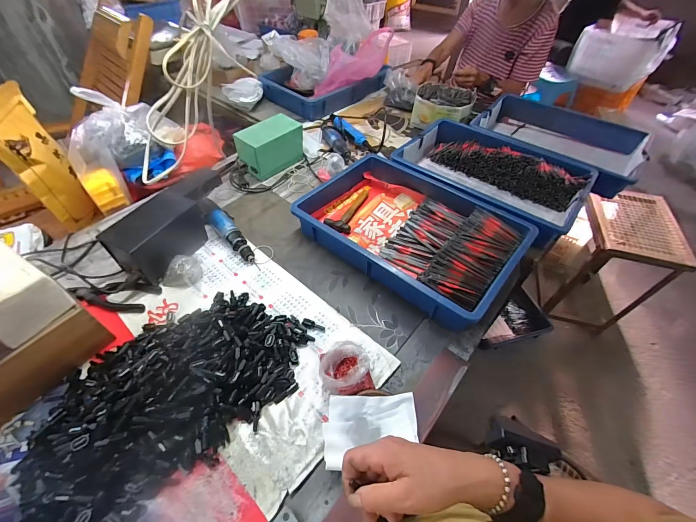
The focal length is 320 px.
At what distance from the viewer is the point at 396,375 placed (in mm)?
511

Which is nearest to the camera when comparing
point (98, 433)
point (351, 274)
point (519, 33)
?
point (98, 433)

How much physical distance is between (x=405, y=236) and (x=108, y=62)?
141.3 cm

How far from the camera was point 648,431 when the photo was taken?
3.522 ft

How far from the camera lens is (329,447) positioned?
0.417 m

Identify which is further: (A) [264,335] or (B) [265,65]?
(B) [265,65]

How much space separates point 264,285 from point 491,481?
478 millimetres

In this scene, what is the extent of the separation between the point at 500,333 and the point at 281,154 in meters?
1.048

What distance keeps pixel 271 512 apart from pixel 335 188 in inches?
24.37

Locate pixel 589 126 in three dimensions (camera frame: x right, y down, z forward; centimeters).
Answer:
(96.0, -53.5, 125.0)

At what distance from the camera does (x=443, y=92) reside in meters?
1.021

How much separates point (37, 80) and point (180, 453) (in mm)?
1748

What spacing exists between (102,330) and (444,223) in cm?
66.2

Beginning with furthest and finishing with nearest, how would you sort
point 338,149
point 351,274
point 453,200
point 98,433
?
point 338,149
point 453,200
point 351,274
point 98,433

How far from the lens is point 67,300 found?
464 mm

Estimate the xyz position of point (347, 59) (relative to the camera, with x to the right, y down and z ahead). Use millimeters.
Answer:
(-2, -670, 1050)

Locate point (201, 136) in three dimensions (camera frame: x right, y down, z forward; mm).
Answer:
(-403, -343, 867)

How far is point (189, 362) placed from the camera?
0.477 metres

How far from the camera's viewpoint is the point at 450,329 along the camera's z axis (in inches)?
22.08

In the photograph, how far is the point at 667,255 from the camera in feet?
3.290

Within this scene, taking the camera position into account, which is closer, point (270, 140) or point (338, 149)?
point (270, 140)

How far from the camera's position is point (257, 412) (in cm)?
46.9

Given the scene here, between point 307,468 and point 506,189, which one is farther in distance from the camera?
point 506,189
